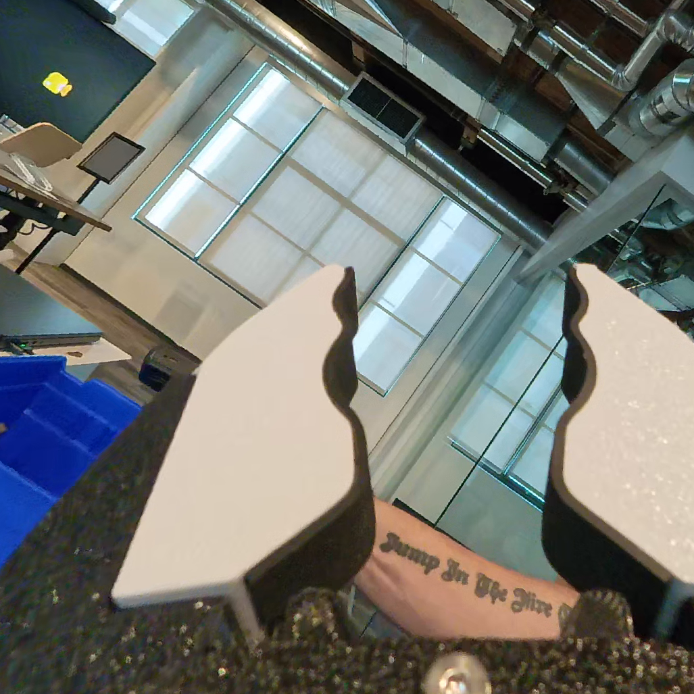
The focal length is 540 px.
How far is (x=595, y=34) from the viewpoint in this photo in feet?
7.732

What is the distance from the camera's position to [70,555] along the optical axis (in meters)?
0.074

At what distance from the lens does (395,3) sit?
10.815 ft

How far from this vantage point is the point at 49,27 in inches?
171.75

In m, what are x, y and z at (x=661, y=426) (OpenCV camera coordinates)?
(0.048, 0.012, 0.073)

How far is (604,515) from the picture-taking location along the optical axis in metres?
0.064

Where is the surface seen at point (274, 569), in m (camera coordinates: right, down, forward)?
(-0.007, 0.025, 0.068)

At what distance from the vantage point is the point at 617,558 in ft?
0.202

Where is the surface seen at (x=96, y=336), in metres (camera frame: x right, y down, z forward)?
(-0.289, -0.020, 0.766)

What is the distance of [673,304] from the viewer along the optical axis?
3.690m

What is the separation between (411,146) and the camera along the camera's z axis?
4658 mm

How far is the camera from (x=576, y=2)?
8.400ft
